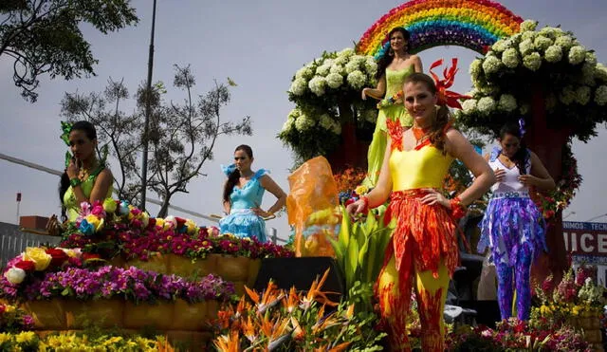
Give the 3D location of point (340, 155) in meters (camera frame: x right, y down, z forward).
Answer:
(0.79, -0.44, 13.83)

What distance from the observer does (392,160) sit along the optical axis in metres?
3.82

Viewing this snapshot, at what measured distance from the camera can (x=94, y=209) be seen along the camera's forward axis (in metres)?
3.75

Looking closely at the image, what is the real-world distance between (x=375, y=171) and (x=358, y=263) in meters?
5.78

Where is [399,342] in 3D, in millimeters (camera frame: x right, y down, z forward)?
(504, 874, 3434)

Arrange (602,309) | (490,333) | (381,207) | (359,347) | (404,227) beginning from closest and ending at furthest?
1. (359,347)
2. (404,227)
3. (490,333)
4. (602,309)
5. (381,207)

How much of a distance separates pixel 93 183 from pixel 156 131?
605 inches

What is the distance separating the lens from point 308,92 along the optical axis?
12.7m

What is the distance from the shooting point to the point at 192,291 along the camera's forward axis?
3316 millimetres

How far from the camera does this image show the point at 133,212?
13.3 ft

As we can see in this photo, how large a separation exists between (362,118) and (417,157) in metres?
10.1

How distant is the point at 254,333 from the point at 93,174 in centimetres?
258

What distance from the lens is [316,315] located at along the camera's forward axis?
2654 mm

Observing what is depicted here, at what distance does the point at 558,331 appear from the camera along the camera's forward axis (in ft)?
18.3

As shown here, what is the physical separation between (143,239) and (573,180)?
851 cm

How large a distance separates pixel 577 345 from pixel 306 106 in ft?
27.1

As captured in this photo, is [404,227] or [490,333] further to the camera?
[490,333]

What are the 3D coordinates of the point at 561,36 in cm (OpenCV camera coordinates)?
(429, -231, 1088)

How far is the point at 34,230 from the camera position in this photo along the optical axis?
155 inches

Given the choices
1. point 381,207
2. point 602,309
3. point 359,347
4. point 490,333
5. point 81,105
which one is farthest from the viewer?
point 81,105

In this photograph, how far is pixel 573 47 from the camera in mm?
10641

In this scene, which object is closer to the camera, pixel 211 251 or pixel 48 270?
pixel 48 270

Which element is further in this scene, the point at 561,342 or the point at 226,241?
the point at 561,342
